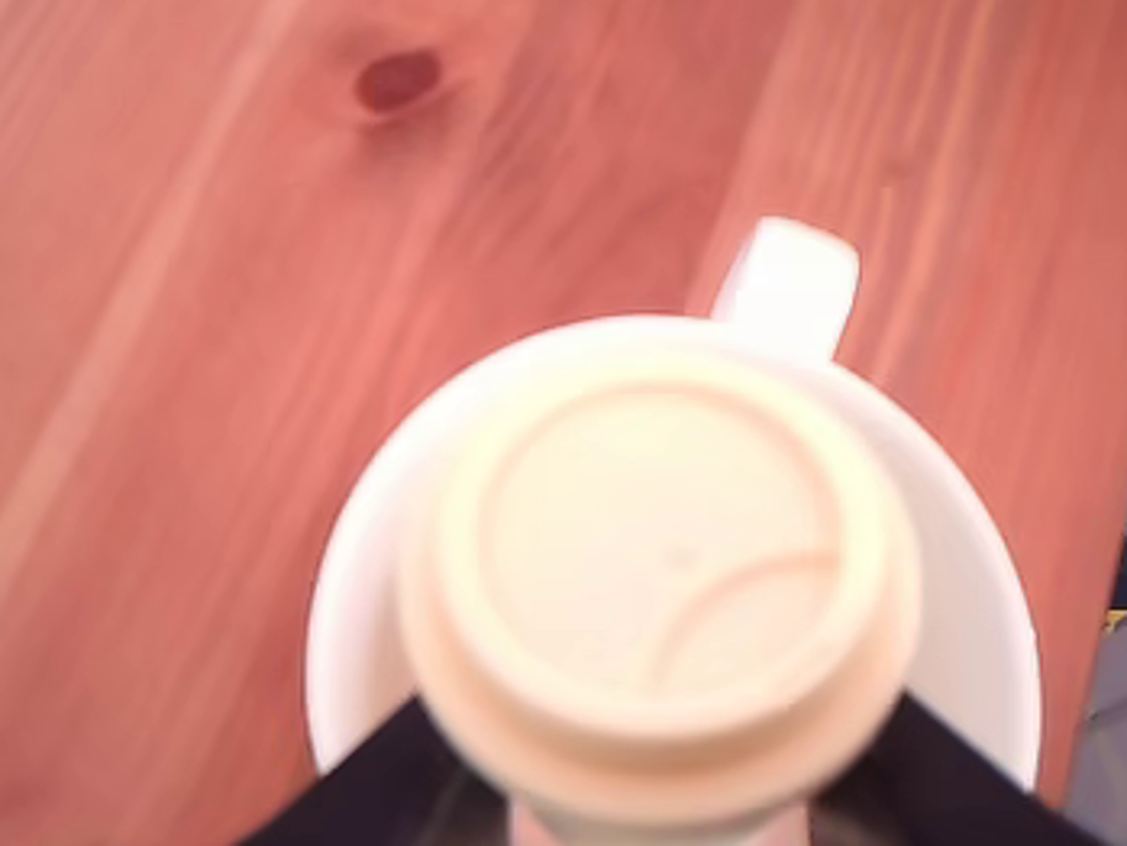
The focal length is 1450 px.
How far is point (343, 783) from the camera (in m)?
0.099
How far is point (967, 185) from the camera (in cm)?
27.7
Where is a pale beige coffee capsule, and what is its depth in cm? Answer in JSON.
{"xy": [657, 576], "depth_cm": 9.6}
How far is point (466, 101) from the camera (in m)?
0.271
